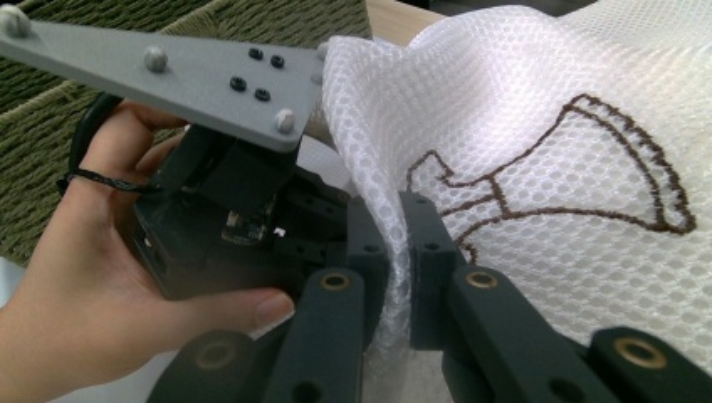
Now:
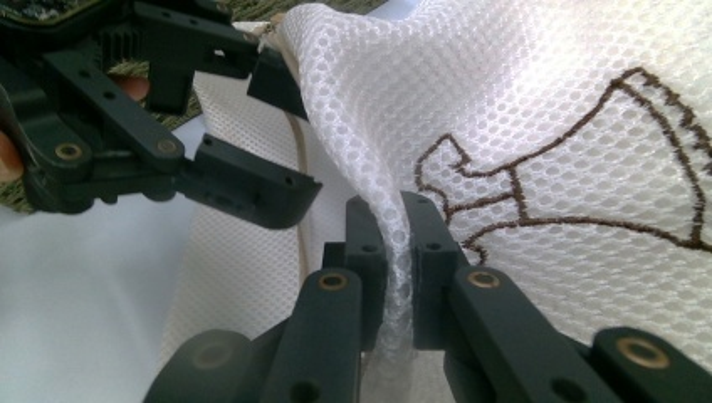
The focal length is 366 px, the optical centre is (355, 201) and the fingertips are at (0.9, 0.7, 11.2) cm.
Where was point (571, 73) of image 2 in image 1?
[509, 141]
